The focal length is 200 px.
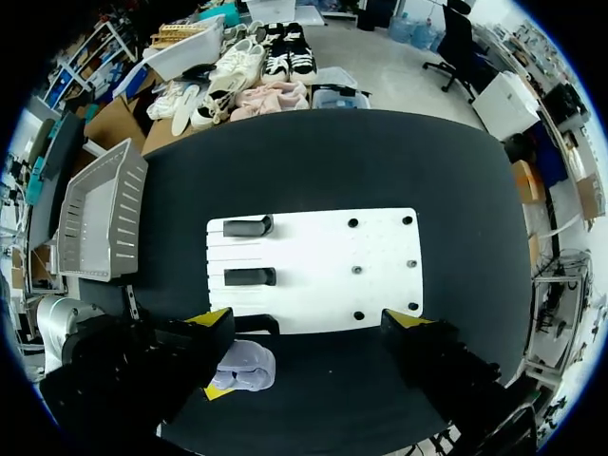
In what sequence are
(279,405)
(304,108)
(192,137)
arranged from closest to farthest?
(279,405) < (192,137) < (304,108)

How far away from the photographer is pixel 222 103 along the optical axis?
1.667ft

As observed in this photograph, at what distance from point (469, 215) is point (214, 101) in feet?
2.437

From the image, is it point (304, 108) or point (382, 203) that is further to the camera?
point (304, 108)

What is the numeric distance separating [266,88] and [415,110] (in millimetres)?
1297

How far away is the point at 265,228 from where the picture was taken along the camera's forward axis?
0.234m

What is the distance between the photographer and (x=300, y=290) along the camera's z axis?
24.9 centimetres

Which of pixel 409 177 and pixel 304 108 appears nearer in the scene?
pixel 409 177

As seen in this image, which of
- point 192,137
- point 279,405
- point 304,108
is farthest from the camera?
point 304,108

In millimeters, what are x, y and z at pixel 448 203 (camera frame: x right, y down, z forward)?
(234, -58, 271)

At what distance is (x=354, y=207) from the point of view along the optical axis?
0.886 ft

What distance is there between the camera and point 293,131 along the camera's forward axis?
28.8 centimetres

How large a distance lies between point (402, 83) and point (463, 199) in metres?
1.691

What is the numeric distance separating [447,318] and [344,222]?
23.3cm

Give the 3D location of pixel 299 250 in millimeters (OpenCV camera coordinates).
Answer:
(-11, 15, 255)

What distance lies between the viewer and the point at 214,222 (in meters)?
0.262

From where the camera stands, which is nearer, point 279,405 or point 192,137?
point 279,405

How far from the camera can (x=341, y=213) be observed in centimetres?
26.1

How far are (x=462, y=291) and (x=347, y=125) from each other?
336 mm

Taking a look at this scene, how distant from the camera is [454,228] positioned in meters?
0.266

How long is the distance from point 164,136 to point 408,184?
83.8 cm

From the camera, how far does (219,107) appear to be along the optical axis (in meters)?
0.517

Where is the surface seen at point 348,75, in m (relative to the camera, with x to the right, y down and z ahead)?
(0.315, -1.287, 1.171)
